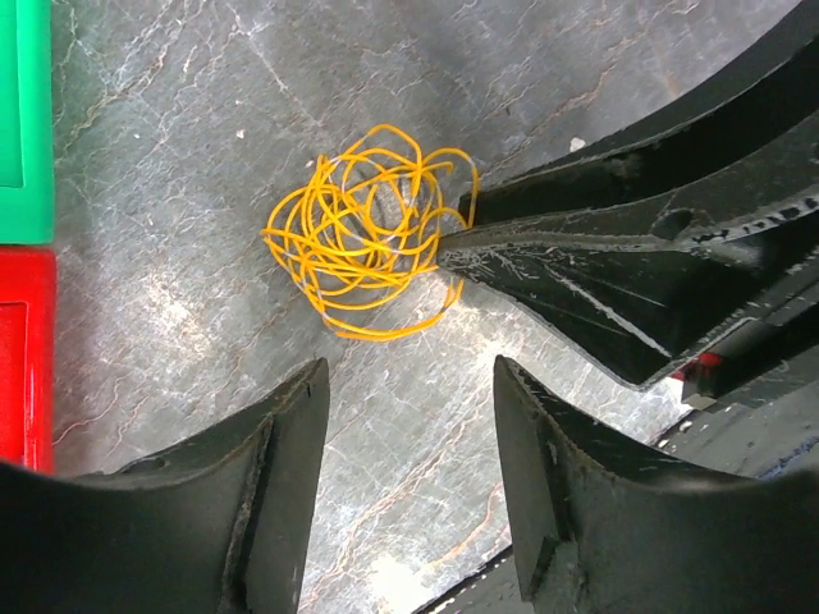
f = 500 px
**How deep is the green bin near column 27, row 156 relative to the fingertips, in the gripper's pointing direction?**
approx. 1.4 in

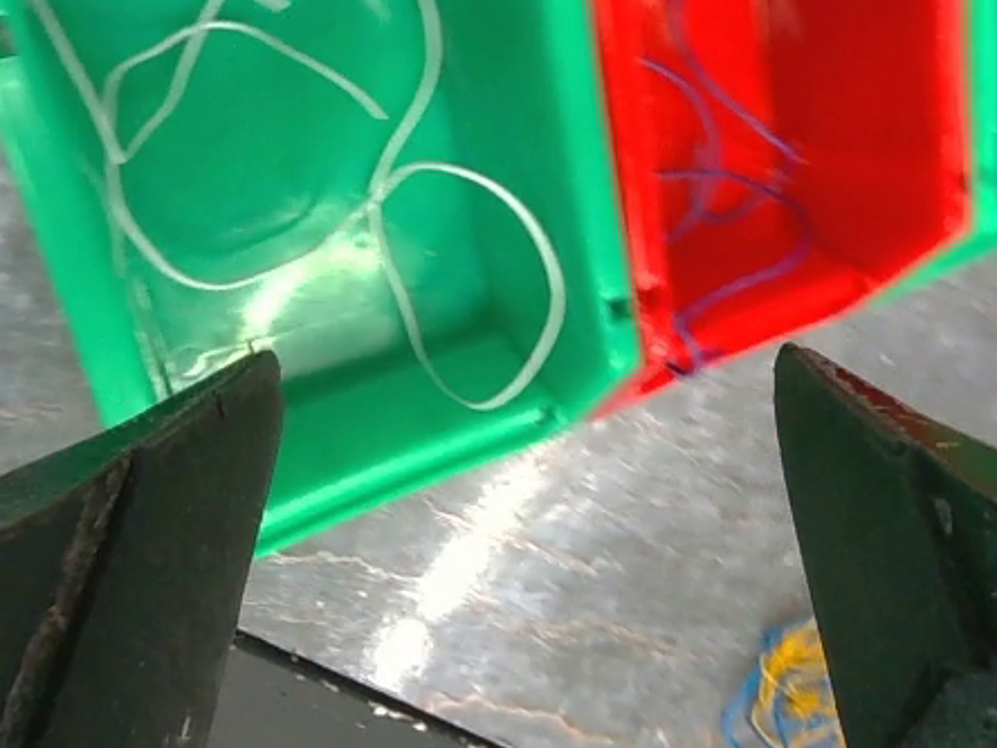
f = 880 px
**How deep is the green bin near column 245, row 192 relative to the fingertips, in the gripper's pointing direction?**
approx. 3.6 in

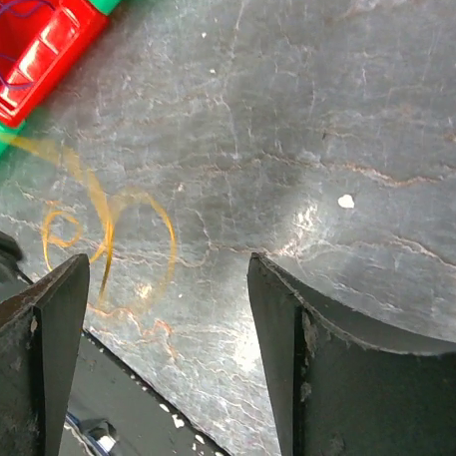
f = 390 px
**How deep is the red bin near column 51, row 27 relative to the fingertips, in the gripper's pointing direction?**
approx. 7.4 in

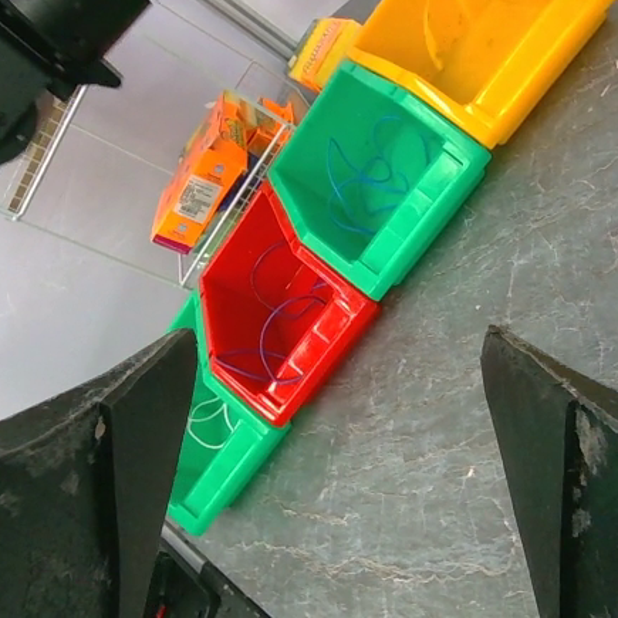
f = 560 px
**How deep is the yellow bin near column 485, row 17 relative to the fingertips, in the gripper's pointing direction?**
approx. 14.6 in

